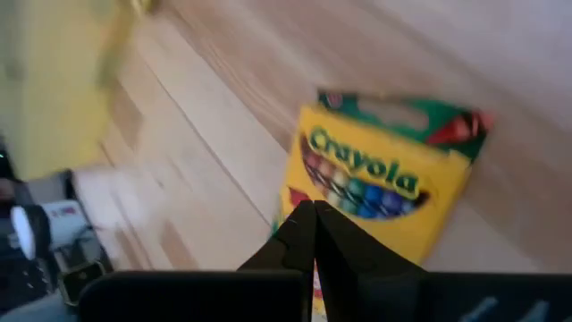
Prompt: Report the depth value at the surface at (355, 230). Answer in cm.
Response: 7.9 centimetres

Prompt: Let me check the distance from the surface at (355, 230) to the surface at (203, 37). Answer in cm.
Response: 16.3 centimetres

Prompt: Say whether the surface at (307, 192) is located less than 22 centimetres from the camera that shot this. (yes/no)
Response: yes

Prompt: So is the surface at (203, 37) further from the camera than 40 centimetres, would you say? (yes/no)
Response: no

